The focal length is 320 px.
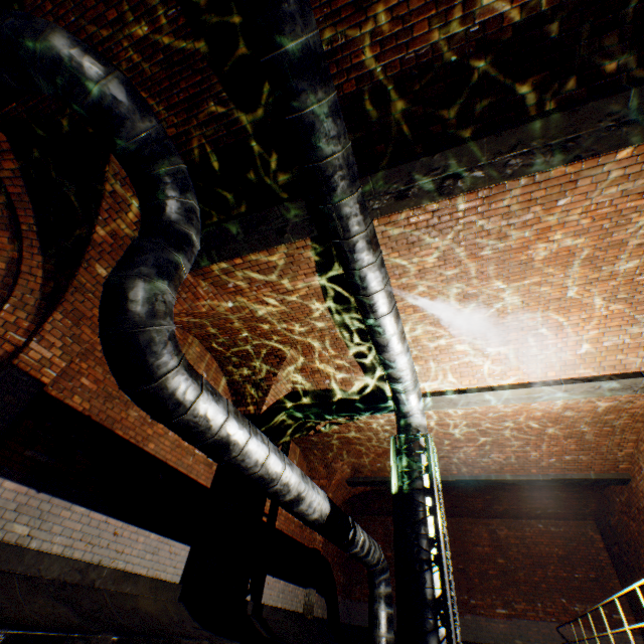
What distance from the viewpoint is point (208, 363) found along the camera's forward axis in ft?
24.5

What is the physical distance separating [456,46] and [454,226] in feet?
6.43

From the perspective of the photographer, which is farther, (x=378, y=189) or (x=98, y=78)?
(x=378, y=189)

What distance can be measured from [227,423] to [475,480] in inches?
376

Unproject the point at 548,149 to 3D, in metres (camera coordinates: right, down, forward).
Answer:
(2.40, -1.83, 3.41)

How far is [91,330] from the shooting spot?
4.74 meters

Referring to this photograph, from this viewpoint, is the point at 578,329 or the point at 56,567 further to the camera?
the point at 578,329

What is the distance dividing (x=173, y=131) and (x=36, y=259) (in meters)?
2.59

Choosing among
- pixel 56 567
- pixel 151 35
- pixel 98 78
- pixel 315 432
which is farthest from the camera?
pixel 315 432

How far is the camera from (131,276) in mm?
2930

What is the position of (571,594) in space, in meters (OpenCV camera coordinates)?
(8.51, 9.30, 11.00)

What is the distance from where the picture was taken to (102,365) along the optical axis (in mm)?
5137

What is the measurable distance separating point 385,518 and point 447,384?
35.0ft

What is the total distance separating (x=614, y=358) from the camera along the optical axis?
19.3 feet

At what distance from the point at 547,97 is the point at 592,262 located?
2.73 metres

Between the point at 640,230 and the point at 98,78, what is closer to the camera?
the point at 98,78

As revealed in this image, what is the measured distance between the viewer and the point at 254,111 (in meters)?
3.78

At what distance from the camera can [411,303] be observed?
5789mm

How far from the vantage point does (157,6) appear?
130 inches

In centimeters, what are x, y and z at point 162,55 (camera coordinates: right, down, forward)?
(-178, -296, 359)

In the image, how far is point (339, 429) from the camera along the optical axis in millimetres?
9500

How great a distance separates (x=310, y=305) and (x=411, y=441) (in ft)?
10.9

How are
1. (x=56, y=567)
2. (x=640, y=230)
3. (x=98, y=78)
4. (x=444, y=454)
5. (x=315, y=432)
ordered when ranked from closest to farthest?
(x=98, y=78) → (x=56, y=567) → (x=640, y=230) → (x=315, y=432) → (x=444, y=454)
